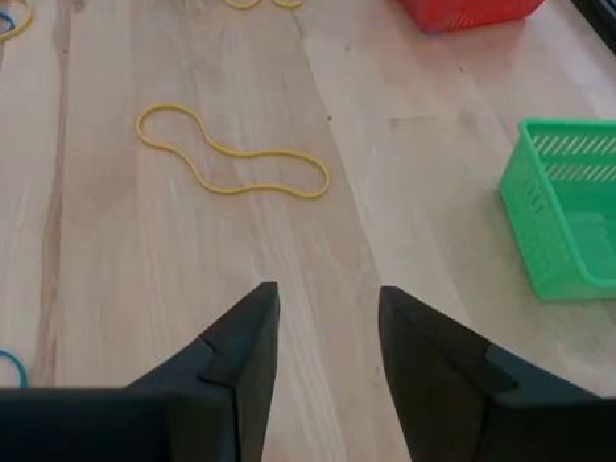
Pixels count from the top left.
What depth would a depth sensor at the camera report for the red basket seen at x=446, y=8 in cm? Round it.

36 cm

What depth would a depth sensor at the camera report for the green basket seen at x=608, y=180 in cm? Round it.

31 cm

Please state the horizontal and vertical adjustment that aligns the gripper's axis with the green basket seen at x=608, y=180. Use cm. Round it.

right: 22 cm, then down: 2 cm

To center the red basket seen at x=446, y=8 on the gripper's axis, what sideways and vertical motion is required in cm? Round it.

right: 12 cm, then up: 10 cm

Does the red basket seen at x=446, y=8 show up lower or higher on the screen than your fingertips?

higher

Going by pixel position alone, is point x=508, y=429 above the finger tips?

no

